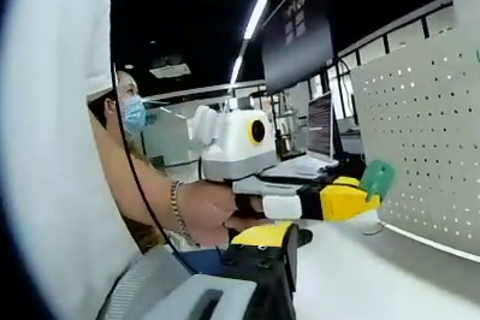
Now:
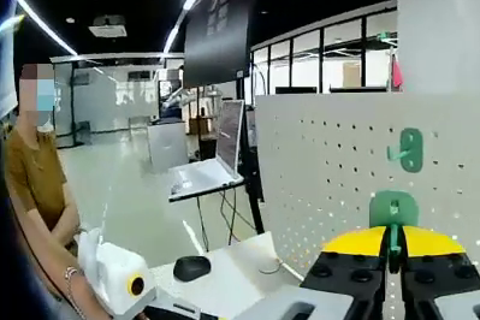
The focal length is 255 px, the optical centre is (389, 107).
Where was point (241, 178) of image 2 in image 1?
[337, 162]
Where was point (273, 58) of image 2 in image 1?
[342, 72]
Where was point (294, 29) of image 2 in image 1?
[358, 40]
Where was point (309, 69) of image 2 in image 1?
hidden
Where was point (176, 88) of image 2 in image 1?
hidden
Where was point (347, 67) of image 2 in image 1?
hidden
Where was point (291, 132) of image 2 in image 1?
[391, 86]
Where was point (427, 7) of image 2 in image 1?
out of view
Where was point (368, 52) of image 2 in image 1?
hidden
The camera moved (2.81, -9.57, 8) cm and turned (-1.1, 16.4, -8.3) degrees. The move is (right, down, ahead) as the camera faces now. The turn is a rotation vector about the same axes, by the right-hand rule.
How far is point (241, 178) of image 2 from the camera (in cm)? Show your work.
Match in image 1: (337, 162)
Lens distortion: too large to triangulate
Depth ≈ 68.9 cm
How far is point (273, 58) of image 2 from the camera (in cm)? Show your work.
Match in image 1: (342, 72)
Lens distortion: too large to triangulate
Depth ≈ 516.2 cm
